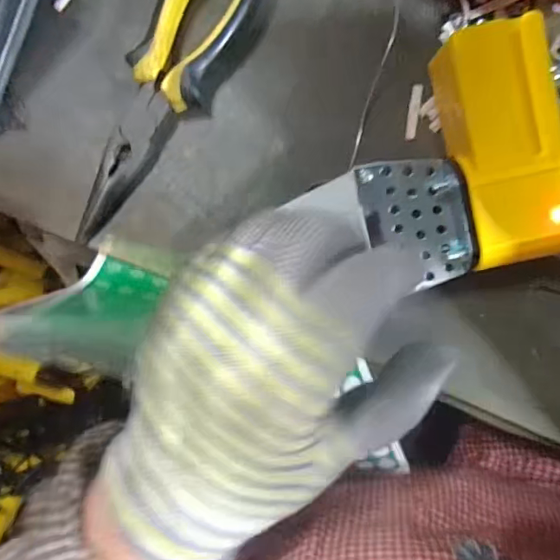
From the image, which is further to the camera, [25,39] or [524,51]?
[25,39]

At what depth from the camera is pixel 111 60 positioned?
27.2cm

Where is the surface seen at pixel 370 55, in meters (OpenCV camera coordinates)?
(0.053, -0.131, 0.266)

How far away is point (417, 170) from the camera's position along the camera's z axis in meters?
0.23

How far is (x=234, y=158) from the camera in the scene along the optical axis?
268mm

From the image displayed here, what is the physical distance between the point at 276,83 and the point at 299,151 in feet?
0.14

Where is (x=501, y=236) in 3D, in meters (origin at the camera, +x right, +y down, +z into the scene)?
(0.103, -0.022, 0.219)

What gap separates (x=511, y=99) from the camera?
0.20 metres

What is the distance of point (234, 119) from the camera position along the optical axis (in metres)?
0.27

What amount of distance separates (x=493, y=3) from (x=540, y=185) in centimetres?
13.0

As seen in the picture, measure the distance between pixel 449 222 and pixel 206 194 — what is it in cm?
13.1

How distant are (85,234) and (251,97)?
0.388ft

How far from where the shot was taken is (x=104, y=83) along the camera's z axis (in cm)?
27.1

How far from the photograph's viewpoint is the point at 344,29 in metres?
0.27

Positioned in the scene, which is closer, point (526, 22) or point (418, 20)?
point (526, 22)

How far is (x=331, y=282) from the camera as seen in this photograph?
0.15 m

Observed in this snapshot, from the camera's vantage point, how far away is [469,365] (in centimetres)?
26.5

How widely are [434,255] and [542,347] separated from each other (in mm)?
88

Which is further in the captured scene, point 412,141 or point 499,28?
point 412,141

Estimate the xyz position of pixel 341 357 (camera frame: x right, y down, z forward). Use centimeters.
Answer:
(1.9, 2.1, 14.4)

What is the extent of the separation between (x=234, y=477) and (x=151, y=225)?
15.7cm
